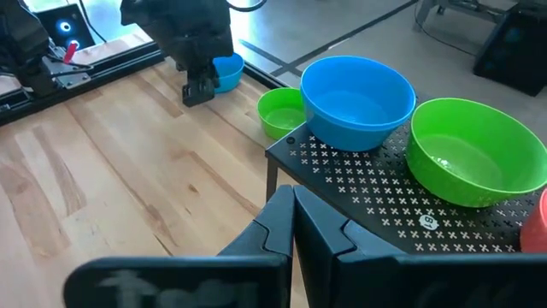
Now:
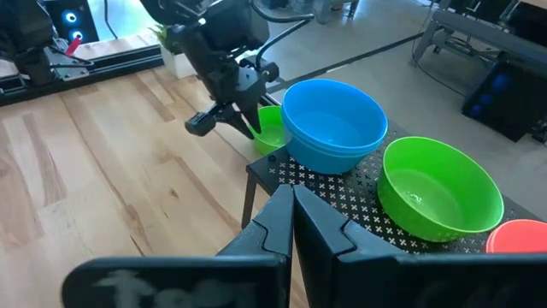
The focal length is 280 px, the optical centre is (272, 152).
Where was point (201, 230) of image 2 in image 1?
[225, 222]
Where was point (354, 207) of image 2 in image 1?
[384, 181]
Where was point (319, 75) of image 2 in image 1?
[321, 53]
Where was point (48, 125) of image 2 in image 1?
[58, 135]
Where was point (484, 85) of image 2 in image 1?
[495, 41]
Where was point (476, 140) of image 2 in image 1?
[492, 100]
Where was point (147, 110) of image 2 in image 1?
[154, 108]
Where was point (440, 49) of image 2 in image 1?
[444, 9]
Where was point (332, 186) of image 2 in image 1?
[358, 162]
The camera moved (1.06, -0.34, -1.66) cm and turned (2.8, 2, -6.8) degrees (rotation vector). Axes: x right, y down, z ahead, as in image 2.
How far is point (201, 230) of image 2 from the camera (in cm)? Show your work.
Match in image 1: (225, 222)
Lens distortion: small
Corrected for the turn = (225, 222) rotated by (-2.8, -2, 6.8) degrees = (205, 230)
Shift in x = 205 − 201 = 4 px, too small to triangulate
Estimated depth ≈ 41.6 cm
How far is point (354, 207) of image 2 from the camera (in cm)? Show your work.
Match in image 1: (384, 181)
Lens distortion: small
Corrected for the turn = (384, 181) rotated by (-2.8, -2, 6.8) degrees = (369, 207)
Shift in x = 369 − 354 = 15 px
Pixels from centre = 369 − 272 = 97 px
Depth = (focal length × move right − pixels from centre × move ahead) / shift = (280 × 1.06 − 97 × (-1.66)) / 15 = (296.8 − (-161.02)) / 15 = 457.82 / 15 = 30.5 cm
